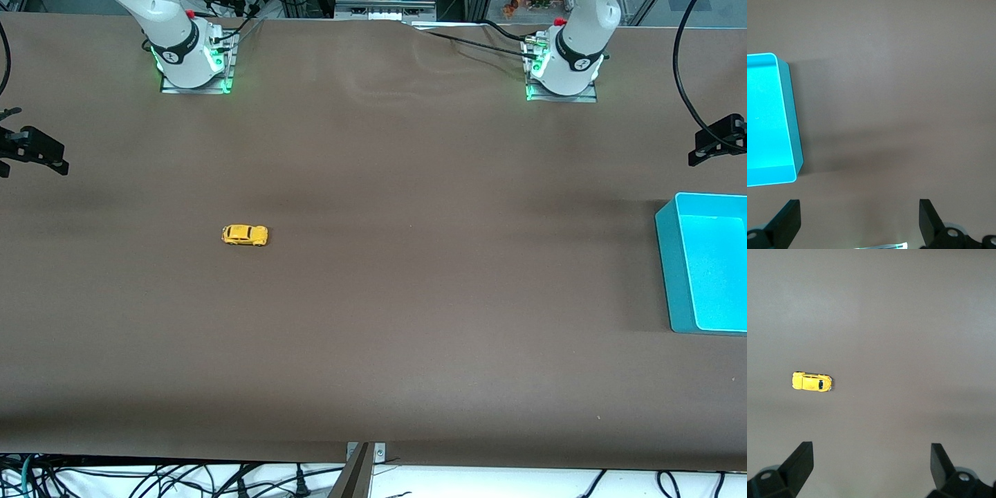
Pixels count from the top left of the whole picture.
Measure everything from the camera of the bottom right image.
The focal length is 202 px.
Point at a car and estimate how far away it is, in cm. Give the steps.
Position in the image: (812, 382)
Edges: (791, 380), (832, 383)
Size in pixels = sqrt((832 - 791)**2 + (383 - 380)**2) = 41 px
Actual size ~ 10.7 cm
Depth = focal length * actual size / size in pixels = 202 * 10.7 / 41 = 52.7 cm
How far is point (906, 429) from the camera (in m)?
0.573
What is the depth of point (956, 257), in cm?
49.4
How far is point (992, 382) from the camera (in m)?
0.543
